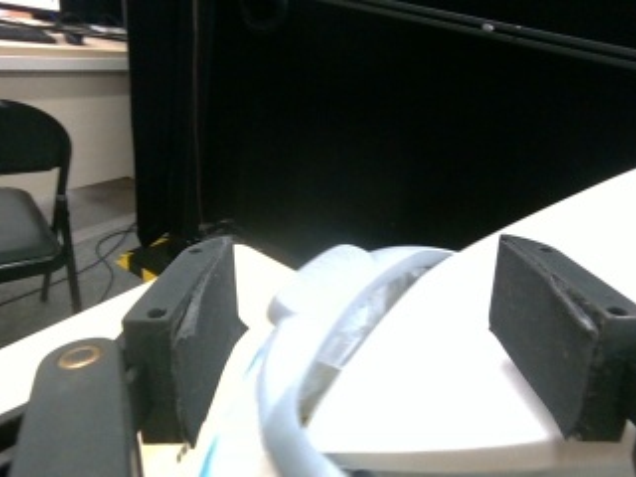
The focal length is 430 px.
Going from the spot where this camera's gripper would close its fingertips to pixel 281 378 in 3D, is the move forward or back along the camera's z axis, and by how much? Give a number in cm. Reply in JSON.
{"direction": "forward", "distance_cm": 3.0}

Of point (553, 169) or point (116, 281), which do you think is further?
point (116, 281)

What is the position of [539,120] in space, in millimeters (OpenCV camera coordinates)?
(530, -283, 1018)

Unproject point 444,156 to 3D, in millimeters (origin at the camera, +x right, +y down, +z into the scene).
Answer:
(344, -225, 1169)

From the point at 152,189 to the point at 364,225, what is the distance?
0.76 m

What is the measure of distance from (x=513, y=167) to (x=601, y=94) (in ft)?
0.79

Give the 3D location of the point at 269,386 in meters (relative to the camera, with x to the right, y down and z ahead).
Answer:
(-0.016, 0.048, 0.140)

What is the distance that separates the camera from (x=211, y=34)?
138.5cm

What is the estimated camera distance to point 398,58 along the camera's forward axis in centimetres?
115.8

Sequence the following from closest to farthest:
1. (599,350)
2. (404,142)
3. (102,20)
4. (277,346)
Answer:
1. (599,350)
2. (277,346)
3. (404,142)
4. (102,20)

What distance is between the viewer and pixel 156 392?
7.1 cm

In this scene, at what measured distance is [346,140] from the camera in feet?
4.31

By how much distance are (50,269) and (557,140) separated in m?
1.23

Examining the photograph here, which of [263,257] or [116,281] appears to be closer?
[263,257]

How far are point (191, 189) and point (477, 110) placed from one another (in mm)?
1026

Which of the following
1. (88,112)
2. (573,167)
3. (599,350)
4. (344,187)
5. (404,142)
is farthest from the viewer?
(88,112)

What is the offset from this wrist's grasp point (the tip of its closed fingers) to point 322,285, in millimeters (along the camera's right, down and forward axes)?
(-10, 14, 76)

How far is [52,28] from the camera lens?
151.0 centimetres

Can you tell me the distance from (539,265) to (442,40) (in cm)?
115.3

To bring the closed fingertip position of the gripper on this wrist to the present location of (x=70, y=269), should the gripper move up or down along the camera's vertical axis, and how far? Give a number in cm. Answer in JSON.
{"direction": "down", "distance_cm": 6.9}

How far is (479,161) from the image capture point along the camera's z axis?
1.12 m

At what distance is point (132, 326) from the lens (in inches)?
2.69

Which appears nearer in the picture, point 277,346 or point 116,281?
point 277,346

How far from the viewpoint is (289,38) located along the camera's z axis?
4.330ft

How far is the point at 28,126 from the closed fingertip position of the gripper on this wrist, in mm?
917

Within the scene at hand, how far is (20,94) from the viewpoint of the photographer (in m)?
1.35

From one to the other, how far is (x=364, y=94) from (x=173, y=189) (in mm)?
787
